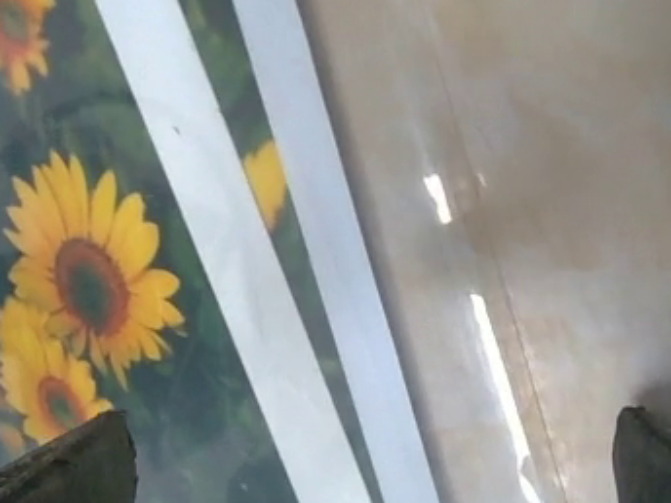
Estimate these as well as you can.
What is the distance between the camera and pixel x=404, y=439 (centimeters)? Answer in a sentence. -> Pixel x=404, y=439 has a depth from the camera of 17.8 cm.
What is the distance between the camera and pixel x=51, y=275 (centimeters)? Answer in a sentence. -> Pixel x=51, y=275 has a depth from the camera of 24.4 cm.
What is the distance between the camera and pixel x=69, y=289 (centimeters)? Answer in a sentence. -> Pixel x=69, y=289 has a depth from the camera of 24.1 cm.
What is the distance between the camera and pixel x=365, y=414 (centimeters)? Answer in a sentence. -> Pixel x=365, y=414 has a depth from the camera of 18.3 cm.
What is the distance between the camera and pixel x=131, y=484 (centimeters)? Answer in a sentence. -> Pixel x=131, y=484 has a depth from the camera of 14.6 cm.
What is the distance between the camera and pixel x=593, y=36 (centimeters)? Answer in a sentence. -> Pixel x=593, y=36 has a depth from the camera of 12.8 cm.
